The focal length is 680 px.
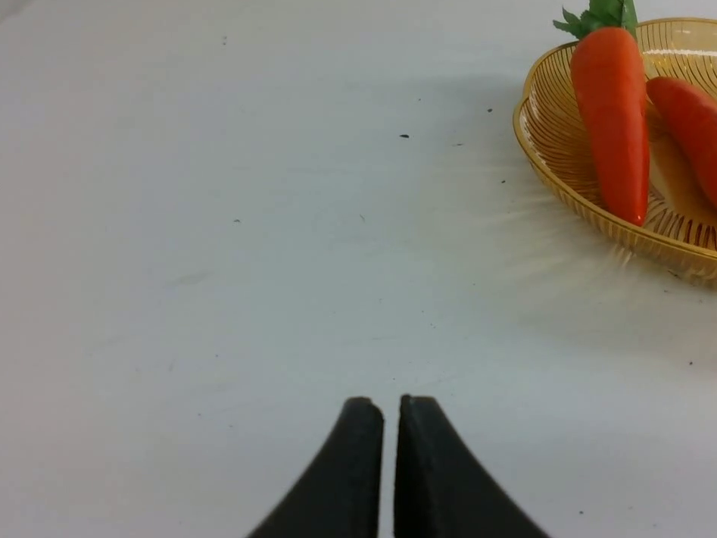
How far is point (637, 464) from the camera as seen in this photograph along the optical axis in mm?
249

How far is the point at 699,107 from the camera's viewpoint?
1.193 feet

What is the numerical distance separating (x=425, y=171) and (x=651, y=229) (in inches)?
5.07

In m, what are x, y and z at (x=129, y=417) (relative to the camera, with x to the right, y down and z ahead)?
(-0.093, 0.060, 0.279)

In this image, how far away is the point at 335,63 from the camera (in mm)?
518

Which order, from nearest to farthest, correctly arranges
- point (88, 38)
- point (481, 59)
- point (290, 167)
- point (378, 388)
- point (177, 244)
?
point (378, 388) < point (177, 244) < point (290, 167) < point (481, 59) < point (88, 38)

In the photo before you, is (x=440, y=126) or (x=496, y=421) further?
(x=440, y=126)

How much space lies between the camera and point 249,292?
0.330m

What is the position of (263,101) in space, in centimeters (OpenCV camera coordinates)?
(-6.6, -11.7, 47.9)

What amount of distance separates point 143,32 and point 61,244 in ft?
0.921

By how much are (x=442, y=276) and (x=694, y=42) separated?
238mm

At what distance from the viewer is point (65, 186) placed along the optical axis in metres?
0.410

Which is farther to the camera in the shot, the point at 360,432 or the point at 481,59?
the point at 481,59

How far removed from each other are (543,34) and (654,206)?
241mm

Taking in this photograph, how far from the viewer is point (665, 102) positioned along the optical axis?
1.290 ft

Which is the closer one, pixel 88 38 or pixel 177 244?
pixel 177 244

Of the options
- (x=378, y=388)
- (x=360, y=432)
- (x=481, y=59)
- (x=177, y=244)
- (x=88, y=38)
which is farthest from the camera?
(x=88, y=38)

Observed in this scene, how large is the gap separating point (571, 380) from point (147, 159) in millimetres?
288

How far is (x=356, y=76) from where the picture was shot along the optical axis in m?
0.500

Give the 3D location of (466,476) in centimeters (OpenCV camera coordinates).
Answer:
(1.4, 2.7, 8.7)

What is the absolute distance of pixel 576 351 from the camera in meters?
0.291

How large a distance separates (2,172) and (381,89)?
9.83 inches

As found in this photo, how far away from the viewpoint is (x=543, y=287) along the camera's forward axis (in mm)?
322
